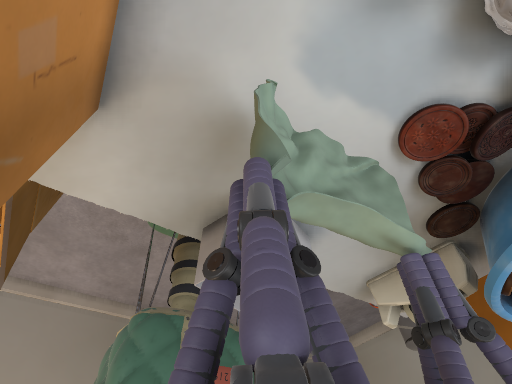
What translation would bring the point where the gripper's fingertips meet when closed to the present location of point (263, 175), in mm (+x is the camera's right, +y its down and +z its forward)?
(2, -8, -15)

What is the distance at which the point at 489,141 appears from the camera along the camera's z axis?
35.2cm

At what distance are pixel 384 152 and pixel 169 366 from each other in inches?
23.02

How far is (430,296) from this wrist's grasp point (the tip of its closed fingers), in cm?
13.1

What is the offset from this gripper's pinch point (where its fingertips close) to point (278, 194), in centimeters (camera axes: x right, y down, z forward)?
(1.0, 0.0, -0.4)

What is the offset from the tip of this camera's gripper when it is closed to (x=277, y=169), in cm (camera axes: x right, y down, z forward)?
(1.1, -1.3, 1.0)

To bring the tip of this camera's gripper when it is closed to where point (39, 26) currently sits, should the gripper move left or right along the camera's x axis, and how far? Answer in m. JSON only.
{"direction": "left", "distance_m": 0.125}

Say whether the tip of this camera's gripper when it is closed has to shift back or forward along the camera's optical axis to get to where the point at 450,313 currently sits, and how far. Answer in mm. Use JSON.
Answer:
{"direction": "forward", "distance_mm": 36}

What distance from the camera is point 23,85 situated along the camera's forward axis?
6.16 inches

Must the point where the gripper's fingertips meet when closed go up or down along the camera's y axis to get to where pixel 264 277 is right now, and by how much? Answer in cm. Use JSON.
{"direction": "down", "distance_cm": 1.8}

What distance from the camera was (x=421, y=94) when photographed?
326 millimetres

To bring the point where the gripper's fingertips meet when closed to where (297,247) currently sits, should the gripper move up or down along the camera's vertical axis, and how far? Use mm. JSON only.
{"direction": "down", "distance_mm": 21}

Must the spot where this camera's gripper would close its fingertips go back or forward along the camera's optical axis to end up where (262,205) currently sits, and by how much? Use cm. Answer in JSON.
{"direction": "back", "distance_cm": 3.7}

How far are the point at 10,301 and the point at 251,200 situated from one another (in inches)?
91.91

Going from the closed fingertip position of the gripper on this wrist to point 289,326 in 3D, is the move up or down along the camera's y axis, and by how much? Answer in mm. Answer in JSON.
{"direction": "down", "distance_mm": 23}

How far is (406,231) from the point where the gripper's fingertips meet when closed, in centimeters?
11.6

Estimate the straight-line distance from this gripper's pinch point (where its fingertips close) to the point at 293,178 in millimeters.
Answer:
108

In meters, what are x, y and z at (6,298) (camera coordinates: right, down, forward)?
(-1.596, 0.681, 1.680)

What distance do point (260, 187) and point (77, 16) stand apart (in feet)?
0.646

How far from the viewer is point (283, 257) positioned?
0.215 feet
